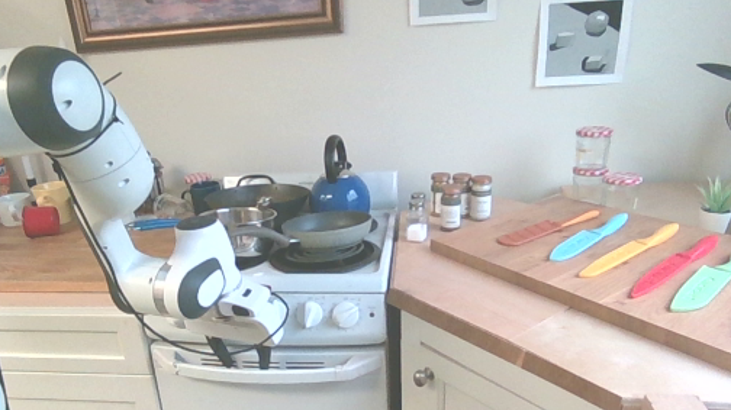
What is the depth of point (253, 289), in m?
1.00
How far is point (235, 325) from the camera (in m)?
1.04
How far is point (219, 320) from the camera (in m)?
1.05
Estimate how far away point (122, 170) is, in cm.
70.9
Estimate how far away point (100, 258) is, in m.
0.87
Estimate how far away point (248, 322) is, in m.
1.02
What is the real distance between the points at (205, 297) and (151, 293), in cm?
8.3
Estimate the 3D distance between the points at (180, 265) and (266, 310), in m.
0.19
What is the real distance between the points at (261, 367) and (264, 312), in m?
0.15
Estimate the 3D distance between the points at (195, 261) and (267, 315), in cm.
17.9
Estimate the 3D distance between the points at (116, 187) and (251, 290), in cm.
34.5
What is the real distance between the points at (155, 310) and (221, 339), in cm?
23.5
